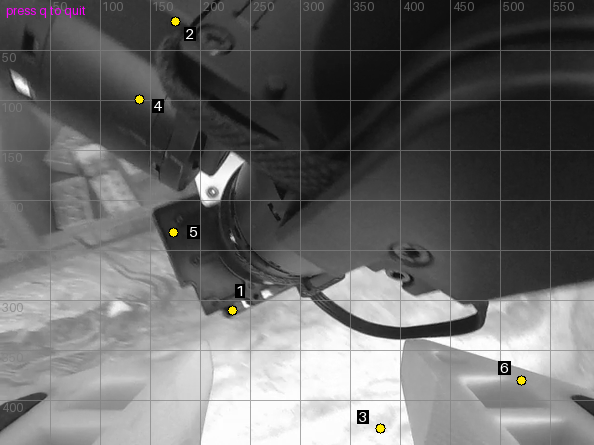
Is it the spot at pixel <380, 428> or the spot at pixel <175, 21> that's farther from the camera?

spot at pixel <380, 428>

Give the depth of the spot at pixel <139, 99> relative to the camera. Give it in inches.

3.6

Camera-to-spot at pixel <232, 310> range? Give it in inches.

7.7

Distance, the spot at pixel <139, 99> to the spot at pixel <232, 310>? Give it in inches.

5.1

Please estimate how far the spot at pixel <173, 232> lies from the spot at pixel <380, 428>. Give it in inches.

11.0

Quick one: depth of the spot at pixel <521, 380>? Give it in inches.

2.7

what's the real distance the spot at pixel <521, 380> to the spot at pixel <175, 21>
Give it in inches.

3.9

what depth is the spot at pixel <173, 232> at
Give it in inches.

7.1

